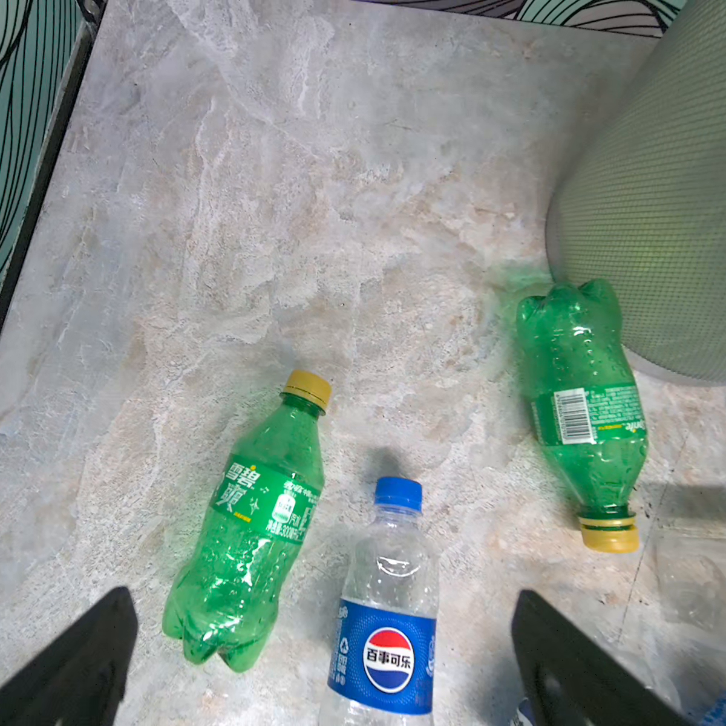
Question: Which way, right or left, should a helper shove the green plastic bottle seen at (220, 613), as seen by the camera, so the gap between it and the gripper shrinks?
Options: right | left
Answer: right

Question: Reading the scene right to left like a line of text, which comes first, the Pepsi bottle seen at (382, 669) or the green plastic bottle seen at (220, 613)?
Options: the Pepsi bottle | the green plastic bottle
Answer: the Pepsi bottle

